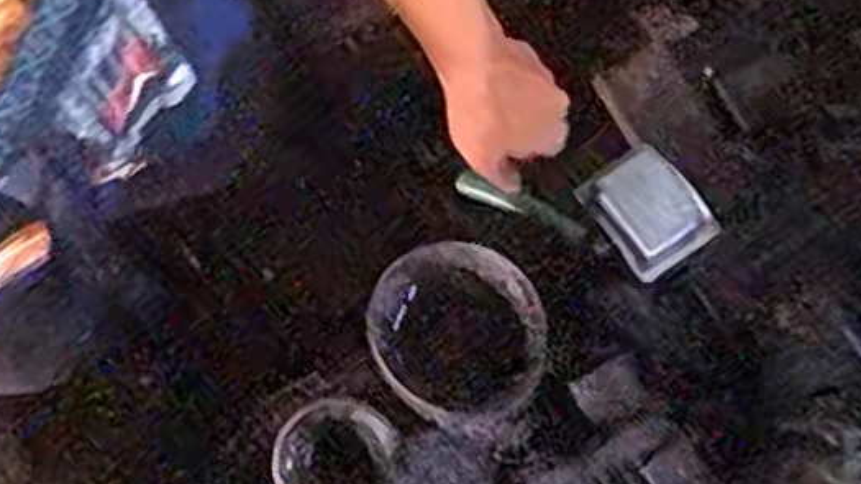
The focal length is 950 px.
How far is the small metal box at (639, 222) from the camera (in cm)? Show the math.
Edge pixels: (613, 163), (685, 260)
Physical size across the view ≈ 8.8 cm
Size in the image = √((685 - 613)² + (260 - 163)²) = 121 px
Distance from the camera = focal length · physical size / size in the image = 950 · 8.8 / 121 = 69.1 cm
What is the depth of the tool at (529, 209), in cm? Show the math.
Edge pixels: (456, 179), (588, 231)
Physical size across the view ≈ 10.6 cm
Size in the image = √((588 - 456)² + (231 - 179)²) = 142 px
Distance from the camera = focal length · physical size / size in the image = 950 · 10.6 / 142 = 70.9 cm
